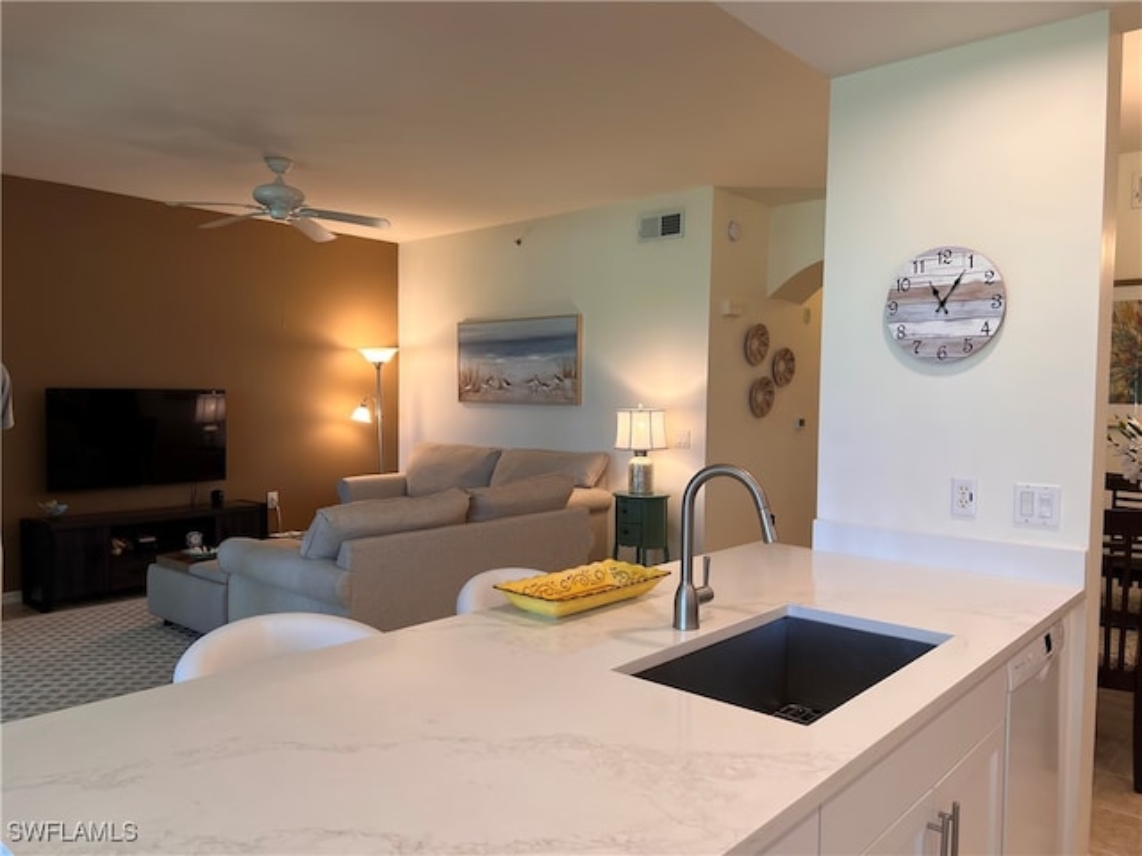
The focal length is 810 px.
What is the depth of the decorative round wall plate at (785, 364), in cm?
595.3
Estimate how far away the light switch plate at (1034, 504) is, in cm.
207.8
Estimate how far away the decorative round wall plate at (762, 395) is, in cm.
573.8
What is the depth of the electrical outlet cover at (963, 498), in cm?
220.1
